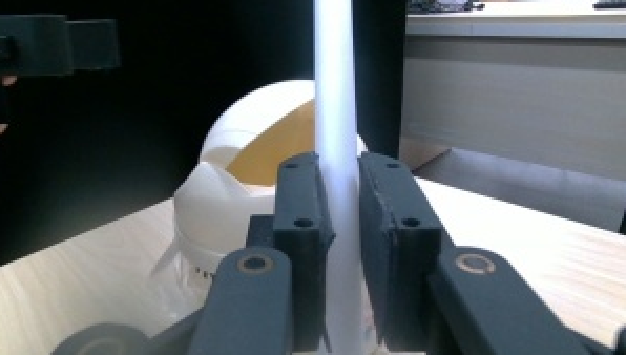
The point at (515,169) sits 1.64 m from the camera.
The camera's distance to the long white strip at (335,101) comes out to 0.12 m.
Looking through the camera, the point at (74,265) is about 0.49 m away.
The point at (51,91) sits 1.15 m from the camera.
